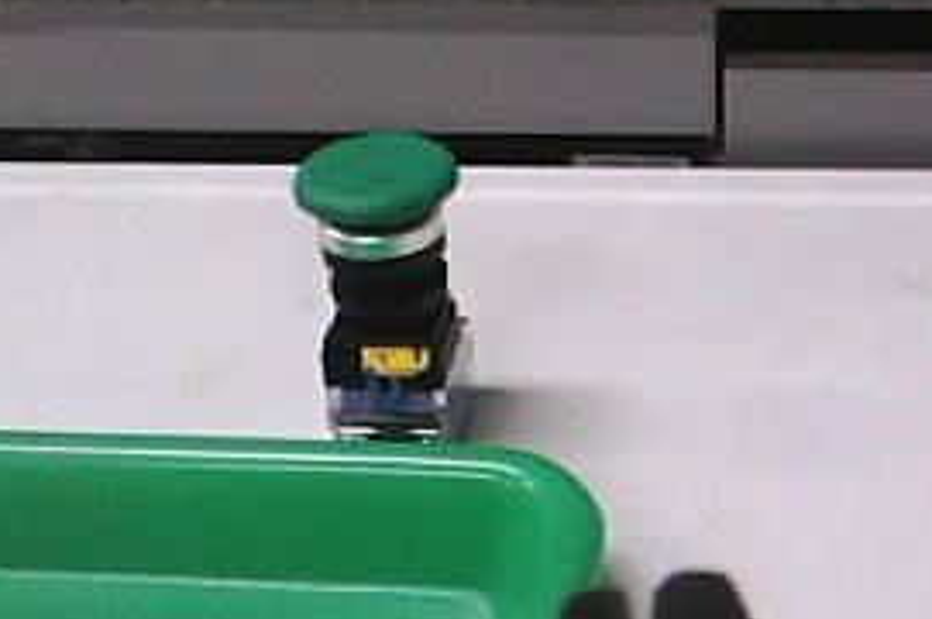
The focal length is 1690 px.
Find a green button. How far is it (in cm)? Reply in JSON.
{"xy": [373, 183], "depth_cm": 38.6}
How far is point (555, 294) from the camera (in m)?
0.489
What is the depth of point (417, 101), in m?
0.562
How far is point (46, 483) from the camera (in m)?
0.386
